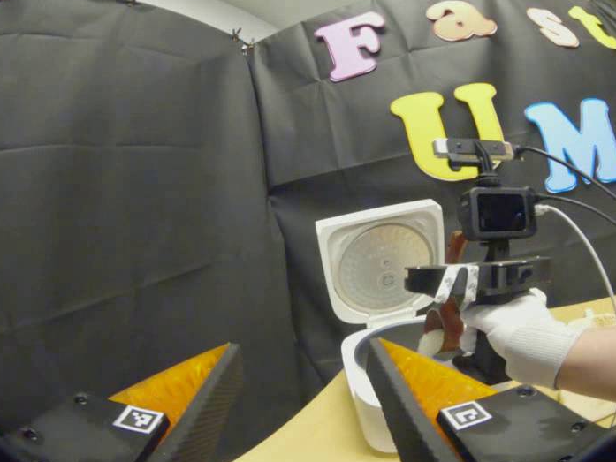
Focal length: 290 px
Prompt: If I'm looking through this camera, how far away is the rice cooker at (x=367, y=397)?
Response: The depth is 329 millimeters.

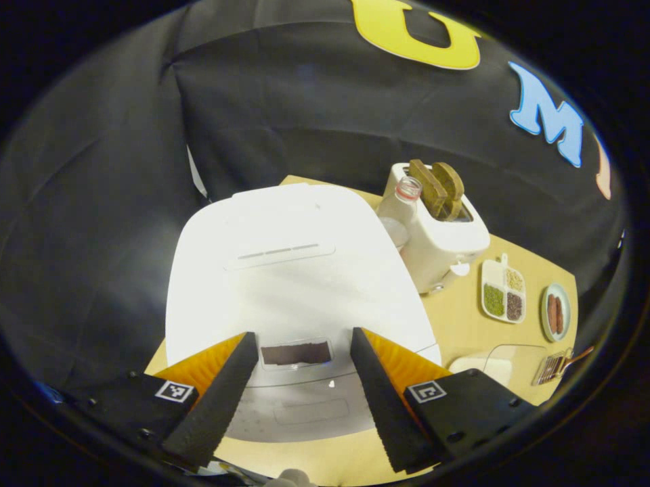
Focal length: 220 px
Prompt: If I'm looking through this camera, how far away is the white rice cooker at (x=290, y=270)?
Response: The depth is 198 millimeters.

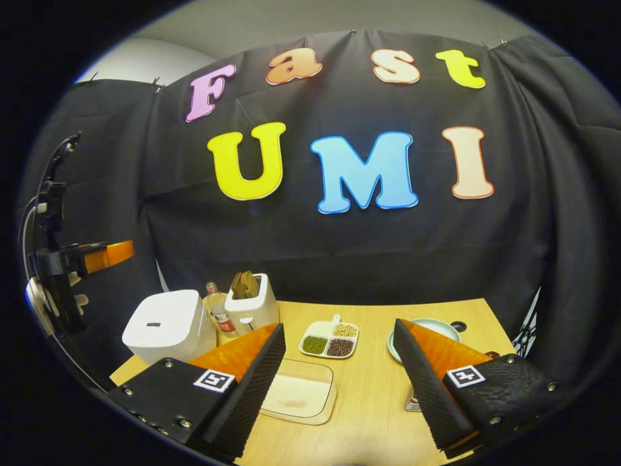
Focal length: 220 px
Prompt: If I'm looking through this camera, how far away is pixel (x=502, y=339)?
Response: The depth is 357 millimeters.

